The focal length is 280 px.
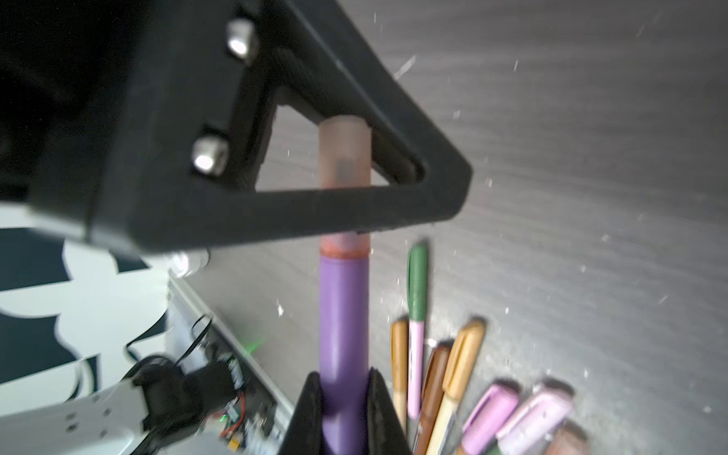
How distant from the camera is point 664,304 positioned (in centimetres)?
15.8

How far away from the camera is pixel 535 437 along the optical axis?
184 mm

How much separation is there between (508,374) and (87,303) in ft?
2.289

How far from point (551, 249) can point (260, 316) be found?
1.128 ft

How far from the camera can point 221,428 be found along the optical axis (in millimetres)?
404

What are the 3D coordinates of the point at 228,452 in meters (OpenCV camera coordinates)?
(-0.223, 0.347, 0.436)

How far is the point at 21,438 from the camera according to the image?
214 millimetres

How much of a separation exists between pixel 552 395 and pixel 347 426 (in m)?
0.174

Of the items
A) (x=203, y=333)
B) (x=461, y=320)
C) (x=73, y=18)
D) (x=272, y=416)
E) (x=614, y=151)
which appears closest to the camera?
(x=73, y=18)

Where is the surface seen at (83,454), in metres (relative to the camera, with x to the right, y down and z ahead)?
(-0.268, 0.204, 0.242)

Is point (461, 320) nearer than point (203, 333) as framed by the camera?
Yes

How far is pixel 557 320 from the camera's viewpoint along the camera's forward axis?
0.184 meters

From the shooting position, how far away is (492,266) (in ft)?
0.670

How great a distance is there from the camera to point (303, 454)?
0.060 m

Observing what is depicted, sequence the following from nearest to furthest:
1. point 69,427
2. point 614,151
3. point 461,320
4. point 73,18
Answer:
point 73,18 → point 614,151 → point 461,320 → point 69,427

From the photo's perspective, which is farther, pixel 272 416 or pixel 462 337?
pixel 272 416

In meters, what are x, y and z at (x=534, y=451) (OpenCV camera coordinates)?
(0.113, 0.140, 0.193)

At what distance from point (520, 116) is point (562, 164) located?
39mm

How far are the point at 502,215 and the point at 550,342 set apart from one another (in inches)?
3.22

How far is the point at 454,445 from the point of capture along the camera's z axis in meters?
0.224

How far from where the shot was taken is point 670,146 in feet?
0.506

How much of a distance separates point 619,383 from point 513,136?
15.0cm

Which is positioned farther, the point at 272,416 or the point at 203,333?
the point at 203,333
